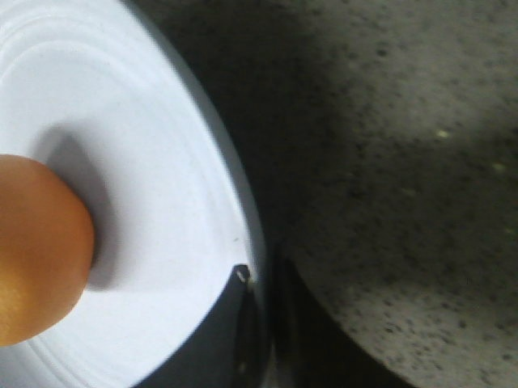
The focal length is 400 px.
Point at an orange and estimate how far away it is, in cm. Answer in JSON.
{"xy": [45, 222], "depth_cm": 14.8}
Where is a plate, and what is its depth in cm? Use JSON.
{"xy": [101, 101], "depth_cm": 15.2}
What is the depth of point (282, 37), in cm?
14.5
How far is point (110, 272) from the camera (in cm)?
17.1
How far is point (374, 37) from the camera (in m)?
0.128
